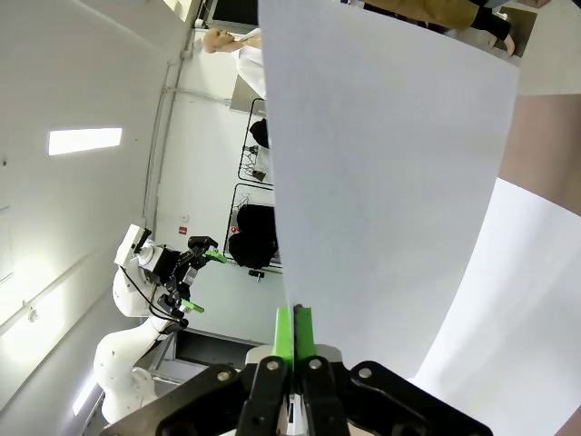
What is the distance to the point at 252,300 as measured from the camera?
407.0 centimetres

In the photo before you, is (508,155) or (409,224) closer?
(409,224)

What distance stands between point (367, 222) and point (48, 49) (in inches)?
89.39

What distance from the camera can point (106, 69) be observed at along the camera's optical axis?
6.928ft

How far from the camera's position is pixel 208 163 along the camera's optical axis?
3512 millimetres

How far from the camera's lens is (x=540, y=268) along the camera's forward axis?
0.216 metres

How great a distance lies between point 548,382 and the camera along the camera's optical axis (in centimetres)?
16.7

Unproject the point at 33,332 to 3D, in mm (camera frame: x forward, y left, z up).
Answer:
(1791, 1794, -744)

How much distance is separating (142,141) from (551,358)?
335.4cm

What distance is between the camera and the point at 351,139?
12.6 centimetres

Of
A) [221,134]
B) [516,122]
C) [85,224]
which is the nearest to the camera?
[516,122]

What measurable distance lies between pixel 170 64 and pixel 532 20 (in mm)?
3233

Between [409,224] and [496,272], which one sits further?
[496,272]

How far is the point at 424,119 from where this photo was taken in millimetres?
130

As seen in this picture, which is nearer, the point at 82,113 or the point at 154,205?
the point at 82,113

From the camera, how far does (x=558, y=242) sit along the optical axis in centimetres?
19.6

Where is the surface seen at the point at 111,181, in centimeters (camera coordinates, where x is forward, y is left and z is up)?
(261.1, 151.4, 41.6)

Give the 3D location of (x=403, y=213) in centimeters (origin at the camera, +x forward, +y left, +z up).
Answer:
(15.0, -5.6, 0.7)

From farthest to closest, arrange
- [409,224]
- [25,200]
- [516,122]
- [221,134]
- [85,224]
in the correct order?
1. [221,134]
2. [85,224]
3. [25,200]
4. [516,122]
5. [409,224]

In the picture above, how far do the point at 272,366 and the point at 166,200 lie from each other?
3802 mm

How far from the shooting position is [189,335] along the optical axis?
4.412 m

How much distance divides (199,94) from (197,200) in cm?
117.4

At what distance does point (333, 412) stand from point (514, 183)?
0.309 metres
